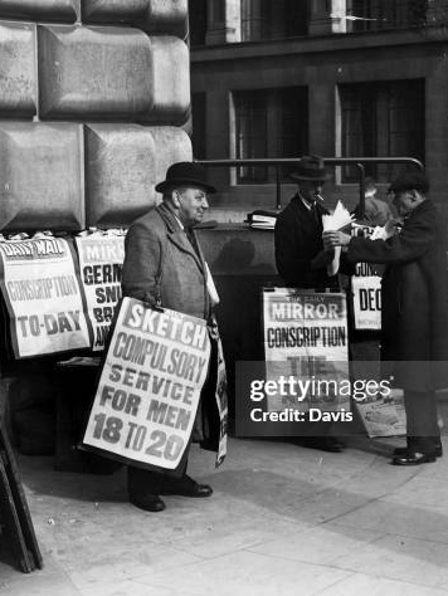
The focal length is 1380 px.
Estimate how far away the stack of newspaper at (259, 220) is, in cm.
1007.0
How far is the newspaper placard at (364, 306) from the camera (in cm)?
994.5
